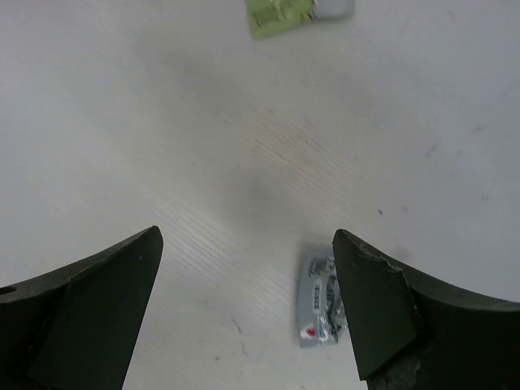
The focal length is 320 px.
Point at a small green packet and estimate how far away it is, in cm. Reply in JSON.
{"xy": [271, 16], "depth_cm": 25.8}
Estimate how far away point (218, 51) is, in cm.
26.5
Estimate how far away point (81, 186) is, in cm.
27.5
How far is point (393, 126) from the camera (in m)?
0.269
